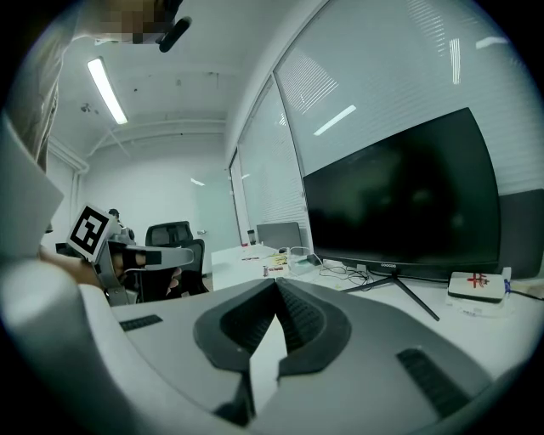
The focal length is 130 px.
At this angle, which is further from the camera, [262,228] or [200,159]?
[200,159]

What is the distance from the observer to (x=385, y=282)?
32.8 centimetres

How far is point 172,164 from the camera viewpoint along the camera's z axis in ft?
7.39

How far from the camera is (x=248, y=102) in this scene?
4.283 feet

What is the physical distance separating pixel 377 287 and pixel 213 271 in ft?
3.15

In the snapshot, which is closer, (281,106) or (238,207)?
(281,106)

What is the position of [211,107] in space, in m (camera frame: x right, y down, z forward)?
(-1.386, -2.379, 2.126)

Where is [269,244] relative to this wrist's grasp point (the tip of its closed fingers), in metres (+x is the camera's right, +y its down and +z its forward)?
(-0.045, 0.227, 1.178)

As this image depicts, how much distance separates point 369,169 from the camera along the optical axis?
0.31 m

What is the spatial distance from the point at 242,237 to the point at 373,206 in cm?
252.0

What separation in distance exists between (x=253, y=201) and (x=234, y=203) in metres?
1.31

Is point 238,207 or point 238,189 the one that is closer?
point 238,189

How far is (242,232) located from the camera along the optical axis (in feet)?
8.34

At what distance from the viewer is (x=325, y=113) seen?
54.3 centimetres

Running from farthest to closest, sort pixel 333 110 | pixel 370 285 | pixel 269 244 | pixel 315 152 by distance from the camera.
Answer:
pixel 269 244 > pixel 315 152 > pixel 333 110 > pixel 370 285

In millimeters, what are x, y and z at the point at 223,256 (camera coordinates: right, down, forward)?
(-546, 424, 1293)

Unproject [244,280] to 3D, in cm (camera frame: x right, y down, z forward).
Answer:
(-16.6, 34.8, 64.5)

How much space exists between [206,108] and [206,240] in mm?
2895

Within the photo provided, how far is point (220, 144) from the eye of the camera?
2.72 metres

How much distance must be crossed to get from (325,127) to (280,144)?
0.44m

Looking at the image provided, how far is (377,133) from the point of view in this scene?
365mm

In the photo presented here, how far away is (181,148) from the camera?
2.34m

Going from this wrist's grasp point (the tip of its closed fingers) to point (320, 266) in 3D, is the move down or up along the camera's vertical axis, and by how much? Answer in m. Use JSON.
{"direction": "down", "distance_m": 0.194}

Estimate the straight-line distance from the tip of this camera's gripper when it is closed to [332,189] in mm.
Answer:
418

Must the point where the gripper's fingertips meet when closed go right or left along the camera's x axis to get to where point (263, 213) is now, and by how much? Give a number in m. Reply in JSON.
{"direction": "left", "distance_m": 0.113}

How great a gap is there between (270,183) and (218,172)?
6.753 ft

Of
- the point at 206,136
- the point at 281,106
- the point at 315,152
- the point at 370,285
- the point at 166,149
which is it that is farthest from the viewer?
the point at 206,136
